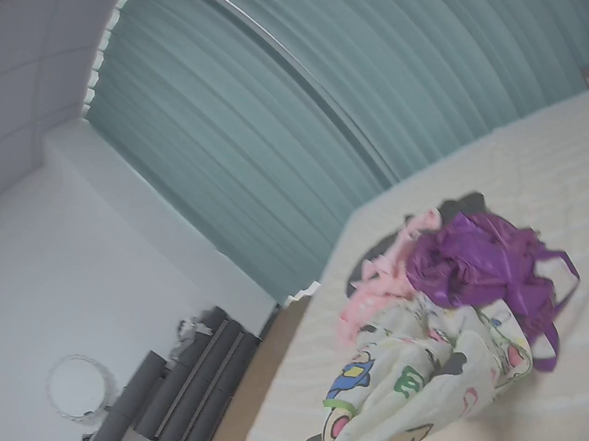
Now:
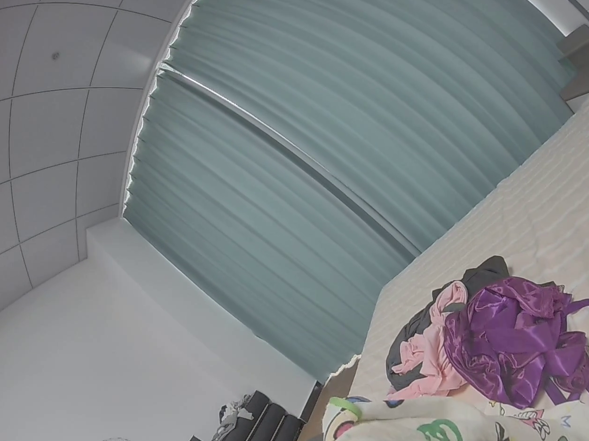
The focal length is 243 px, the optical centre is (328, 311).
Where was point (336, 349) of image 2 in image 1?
[297, 272]
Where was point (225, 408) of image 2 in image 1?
[184, 323]
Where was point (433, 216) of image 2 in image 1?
[418, 147]
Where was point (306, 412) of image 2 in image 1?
[264, 331]
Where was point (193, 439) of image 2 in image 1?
[150, 353]
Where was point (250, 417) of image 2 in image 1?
[208, 332]
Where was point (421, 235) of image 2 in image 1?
[403, 164]
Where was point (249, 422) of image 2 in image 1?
[207, 338]
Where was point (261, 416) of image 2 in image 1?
[219, 332]
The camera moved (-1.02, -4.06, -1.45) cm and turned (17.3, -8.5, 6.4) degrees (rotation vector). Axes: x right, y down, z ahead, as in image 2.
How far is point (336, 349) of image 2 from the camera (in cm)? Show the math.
Same point in image 1: (297, 272)
Lens distortion: small
With the camera's turn undone = (297, 272) rotated by (-17.3, 8.5, -6.4) degrees = (333, 348)
Disparity in x = 333 - 336 = -3 px, too small to triangulate
Depth ~ 216.1 cm
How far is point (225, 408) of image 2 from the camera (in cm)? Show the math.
Same point in image 1: (184, 323)
Lens distortion: too large to triangulate
Depth ~ 200.2 cm
